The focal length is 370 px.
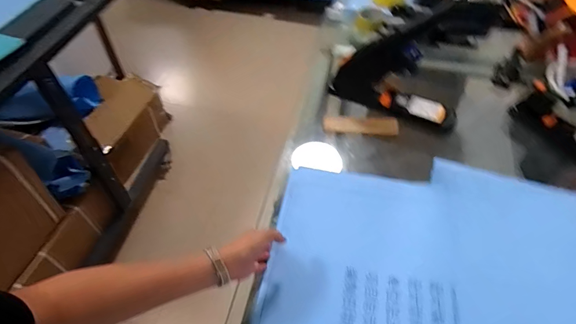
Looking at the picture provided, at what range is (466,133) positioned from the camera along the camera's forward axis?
196.5 centimetres

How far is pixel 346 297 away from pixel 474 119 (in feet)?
5.26

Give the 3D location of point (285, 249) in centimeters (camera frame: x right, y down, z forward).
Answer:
(-0.4, 16.5, 69.4)

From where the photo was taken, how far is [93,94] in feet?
6.67

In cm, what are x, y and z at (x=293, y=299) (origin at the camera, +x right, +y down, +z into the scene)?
(1.0, 24.0, 64.3)

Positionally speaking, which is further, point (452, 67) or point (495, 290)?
point (452, 67)

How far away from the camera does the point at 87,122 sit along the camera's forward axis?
1.73 metres

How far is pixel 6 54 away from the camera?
41.85 inches

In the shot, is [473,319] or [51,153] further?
[51,153]

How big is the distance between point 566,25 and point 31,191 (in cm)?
165.3

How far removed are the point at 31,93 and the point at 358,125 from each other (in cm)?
148.6

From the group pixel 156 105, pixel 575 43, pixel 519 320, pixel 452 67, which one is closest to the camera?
pixel 519 320

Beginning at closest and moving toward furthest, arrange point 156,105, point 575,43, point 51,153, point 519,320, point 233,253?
point 233,253, point 519,320, point 575,43, point 51,153, point 156,105

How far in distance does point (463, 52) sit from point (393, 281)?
2.878ft

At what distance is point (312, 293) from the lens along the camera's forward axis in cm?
65.2

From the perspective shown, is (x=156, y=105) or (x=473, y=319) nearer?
(x=473, y=319)

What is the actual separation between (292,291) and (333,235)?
12.9 centimetres

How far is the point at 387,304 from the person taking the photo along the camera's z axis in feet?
2.08

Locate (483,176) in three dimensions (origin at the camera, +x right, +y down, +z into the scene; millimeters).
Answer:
(417, 30, 789)

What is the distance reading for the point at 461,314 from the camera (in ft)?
2.14

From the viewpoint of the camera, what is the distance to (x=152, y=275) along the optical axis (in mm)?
481

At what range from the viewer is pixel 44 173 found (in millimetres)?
1373

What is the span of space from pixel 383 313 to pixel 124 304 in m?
0.41
